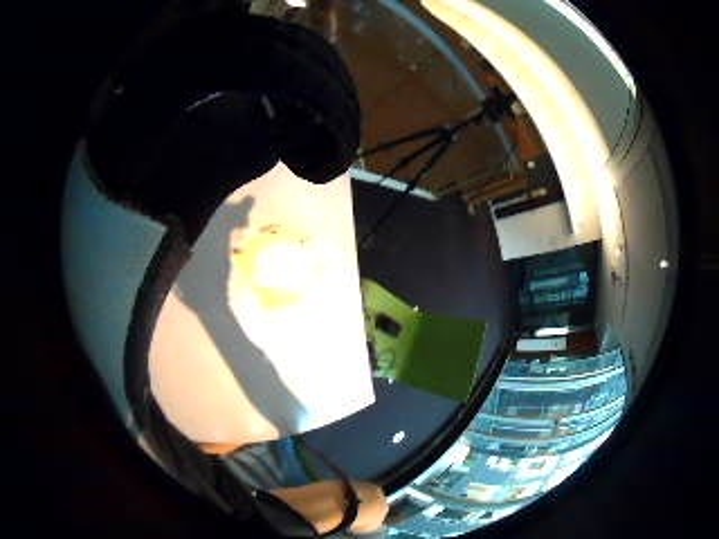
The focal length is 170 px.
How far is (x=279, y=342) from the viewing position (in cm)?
25.8

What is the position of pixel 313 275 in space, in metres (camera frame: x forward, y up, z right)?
(0.317, -0.030, -0.099)

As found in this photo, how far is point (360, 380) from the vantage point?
340mm

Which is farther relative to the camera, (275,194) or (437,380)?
(437,380)

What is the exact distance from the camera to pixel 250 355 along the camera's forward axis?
22.5cm

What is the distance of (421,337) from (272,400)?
74.2 cm

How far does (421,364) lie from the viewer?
697 mm

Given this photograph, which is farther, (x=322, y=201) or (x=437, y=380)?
(x=437, y=380)

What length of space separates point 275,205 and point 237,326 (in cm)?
22.5

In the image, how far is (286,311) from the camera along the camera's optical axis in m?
0.275

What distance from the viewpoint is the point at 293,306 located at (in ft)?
0.929

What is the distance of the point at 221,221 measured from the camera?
22.8cm

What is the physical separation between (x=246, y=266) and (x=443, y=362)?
2.670 ft

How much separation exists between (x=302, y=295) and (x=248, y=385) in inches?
7.69

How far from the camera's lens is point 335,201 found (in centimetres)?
37.0

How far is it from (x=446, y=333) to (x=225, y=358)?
2.741 feet

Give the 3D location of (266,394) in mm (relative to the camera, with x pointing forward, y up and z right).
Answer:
(223, -243, -178)

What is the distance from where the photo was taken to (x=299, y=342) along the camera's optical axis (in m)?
0.279

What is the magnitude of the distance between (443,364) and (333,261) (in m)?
0.687

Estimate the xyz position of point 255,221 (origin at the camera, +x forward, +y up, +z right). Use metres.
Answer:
(0.264, 0.068, -0.195)

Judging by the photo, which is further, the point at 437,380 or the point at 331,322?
the point at 437,380
